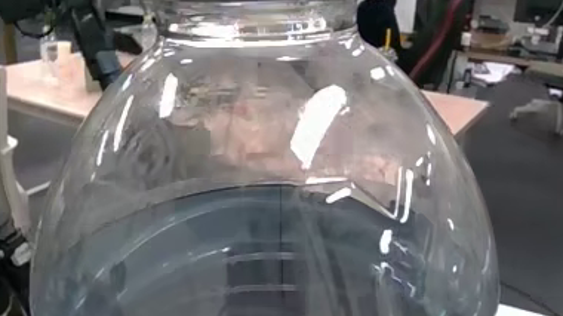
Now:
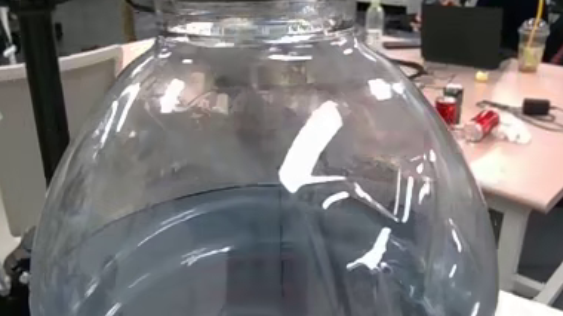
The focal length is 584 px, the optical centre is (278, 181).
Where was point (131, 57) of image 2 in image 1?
[13, 78]
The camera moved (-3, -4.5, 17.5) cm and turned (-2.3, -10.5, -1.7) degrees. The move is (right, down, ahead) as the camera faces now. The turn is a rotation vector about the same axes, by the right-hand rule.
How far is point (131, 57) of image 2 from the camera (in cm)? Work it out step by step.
Match in image 1: (13, 78)
Lens distortion: small
Corrected for the turn = (13, 78) rotated by (2.3, 10.5, 1.7) degrees = (135, 55)
Shift in x = 135 - 131 = 4 px, too small to triangulate
Estimated depth ~ 223.9 cm
